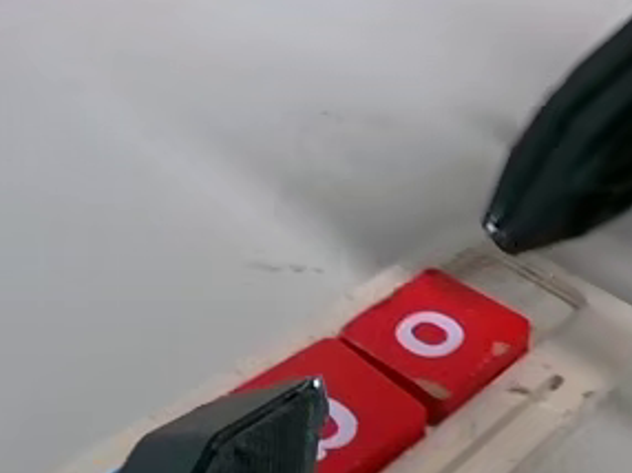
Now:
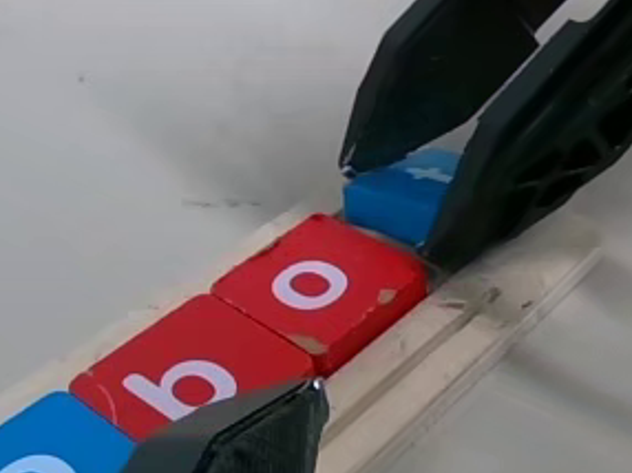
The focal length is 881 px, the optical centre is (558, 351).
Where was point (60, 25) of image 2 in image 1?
[127, 76]
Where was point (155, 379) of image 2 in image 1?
hidden
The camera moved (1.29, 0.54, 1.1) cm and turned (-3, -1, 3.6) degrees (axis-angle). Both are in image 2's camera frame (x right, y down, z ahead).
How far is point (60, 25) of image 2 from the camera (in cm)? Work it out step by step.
Same point in image 1: (127, 76)
Lens distortion: too large to triangulate
Depth ~ 25.8 cm
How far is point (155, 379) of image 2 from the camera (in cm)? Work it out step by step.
Same point in image 1: hidden, so can't triangulate
Depth ~ 15.5 cm
